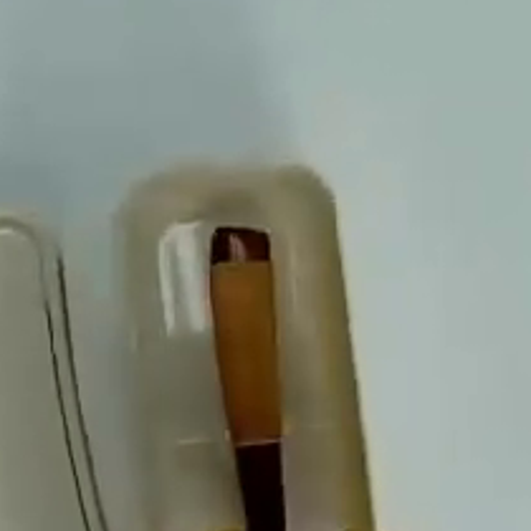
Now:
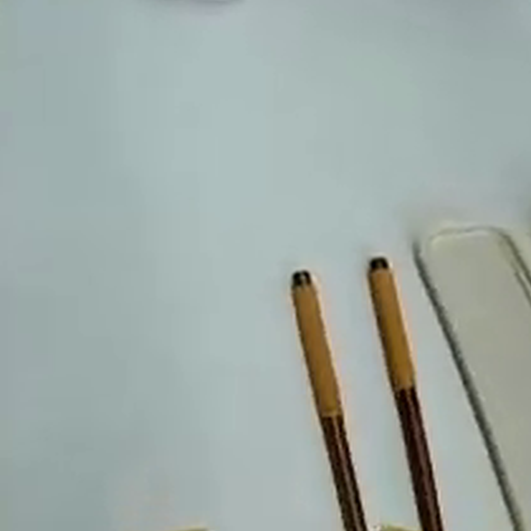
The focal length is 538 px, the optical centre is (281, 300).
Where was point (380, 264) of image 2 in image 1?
out of view
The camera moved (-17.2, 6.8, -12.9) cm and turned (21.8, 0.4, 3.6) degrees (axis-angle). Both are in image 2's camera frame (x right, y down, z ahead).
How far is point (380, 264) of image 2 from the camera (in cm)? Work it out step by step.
In image 1: out of view, so can't triangulate
Depth by eye ≈ 23.1 cm
